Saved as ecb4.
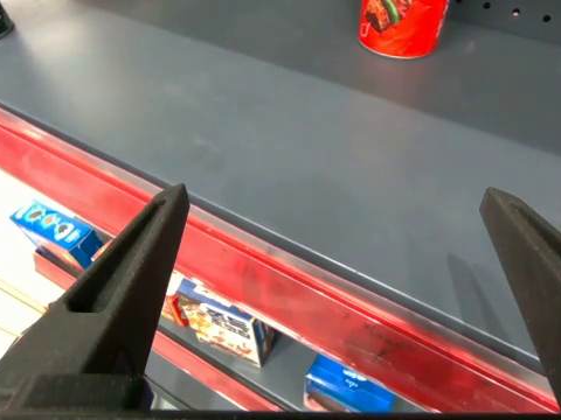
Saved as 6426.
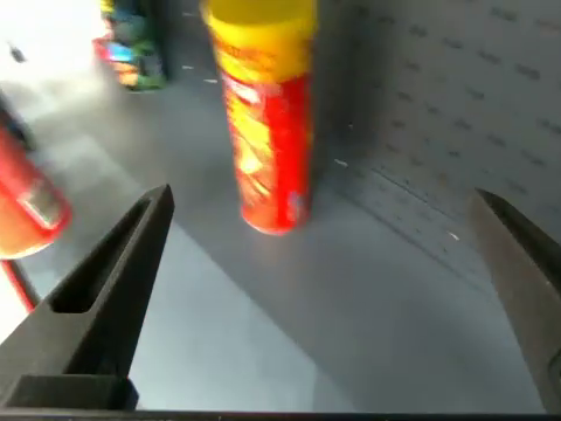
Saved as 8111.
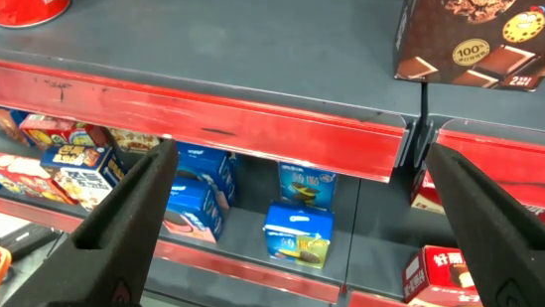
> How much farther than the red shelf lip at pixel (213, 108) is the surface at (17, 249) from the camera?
about 0.87 metres
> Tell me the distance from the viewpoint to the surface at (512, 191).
about 0.20 metres
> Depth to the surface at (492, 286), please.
about 0.08 metres
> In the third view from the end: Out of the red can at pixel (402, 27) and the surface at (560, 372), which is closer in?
the surface at (560, 372)
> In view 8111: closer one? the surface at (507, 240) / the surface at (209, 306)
the surface at (507, 240)
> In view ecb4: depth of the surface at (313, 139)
about 0.22 metres
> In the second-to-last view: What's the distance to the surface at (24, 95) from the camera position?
about 0.56 metres
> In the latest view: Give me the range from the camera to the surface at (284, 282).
about 0.57 metres
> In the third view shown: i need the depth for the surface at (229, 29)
about 0.28 metres
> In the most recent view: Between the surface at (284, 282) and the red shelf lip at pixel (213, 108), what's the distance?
about 0.43 metres
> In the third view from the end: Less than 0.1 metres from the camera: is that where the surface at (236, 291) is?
no
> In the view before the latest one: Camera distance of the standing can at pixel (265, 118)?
about 0.28 metres
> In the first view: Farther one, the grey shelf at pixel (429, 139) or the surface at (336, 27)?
the surface at (336, 27)
